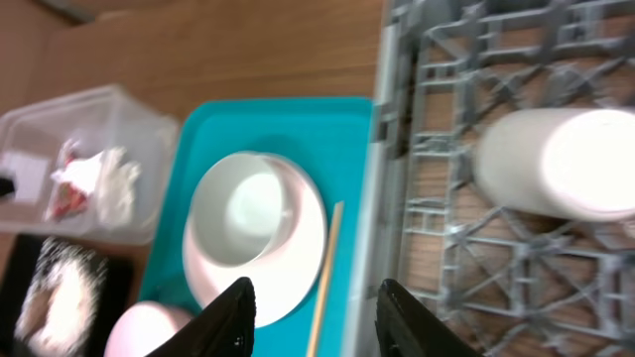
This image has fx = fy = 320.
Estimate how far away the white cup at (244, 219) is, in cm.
35.7
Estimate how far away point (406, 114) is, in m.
0.293
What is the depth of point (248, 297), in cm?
8.8
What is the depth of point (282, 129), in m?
0.392
